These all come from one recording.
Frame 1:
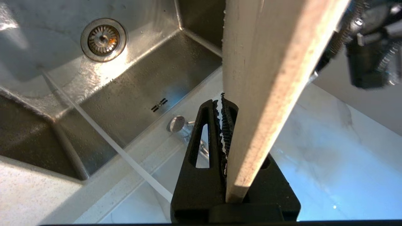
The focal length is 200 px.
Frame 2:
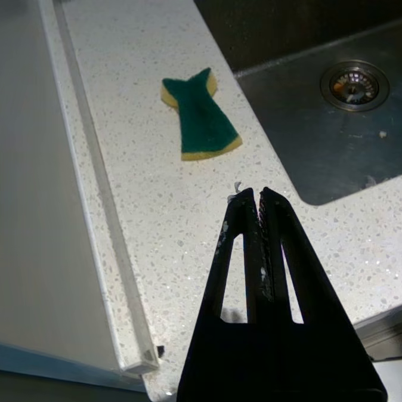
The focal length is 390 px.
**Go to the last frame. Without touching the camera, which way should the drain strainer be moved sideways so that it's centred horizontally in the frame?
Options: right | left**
left

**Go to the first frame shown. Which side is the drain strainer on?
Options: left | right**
left

